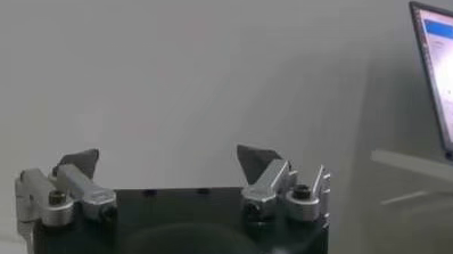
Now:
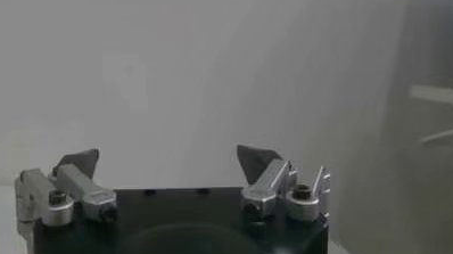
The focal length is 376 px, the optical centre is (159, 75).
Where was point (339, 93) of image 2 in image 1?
[307, 154]
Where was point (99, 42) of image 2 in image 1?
[79, 99]
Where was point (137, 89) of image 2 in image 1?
[113, 145]
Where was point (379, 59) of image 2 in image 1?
[344, 123]
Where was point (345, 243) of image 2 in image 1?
out of view
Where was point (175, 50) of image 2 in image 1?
[152, 109]
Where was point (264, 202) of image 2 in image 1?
on the gripper
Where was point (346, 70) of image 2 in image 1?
[313, 131]
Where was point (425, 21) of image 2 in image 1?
[385, 87]
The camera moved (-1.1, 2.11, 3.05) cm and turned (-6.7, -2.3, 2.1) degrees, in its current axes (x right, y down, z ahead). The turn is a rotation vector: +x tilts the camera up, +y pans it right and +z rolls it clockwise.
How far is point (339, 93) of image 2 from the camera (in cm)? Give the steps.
Same point in image 1: (307, 154)
Lens distortion: small
Without the rotation = (307, 154) rotated by (6.7, 2.3, -2.1) degrees = (324, 104)
Shift in x = 324 − 339 = -15 px
Pixels from centre = 324 − 159 = 165 px
Depth = (focal length × move right − pixels from centre × move ahead) / shift = (376 × (-1.1) − 165 × 3.05) / (-15) = (-413.6 − 503.25) / (-15) = -916.85 / (-15) = 61.1 cm
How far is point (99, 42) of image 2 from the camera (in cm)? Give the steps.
Same point in image 1: (79, 99)
Lens distortion: small
Without the rotation = (79, 99) rotated by (6.7, 2.3, -2.1) degrees = (95, 58)
Shift in y = 58 − 42 = 16 px
Pixels from centre = 58 − 75 = -17 px
Depth = (focal length × move down − pixels from centre × move ahead) / shift = (376 × 2.11 − (-17) × 3.05) / 16 = (793.36 − (-51.85)) / 16 = 845.21 / 16 = 52.8 cm
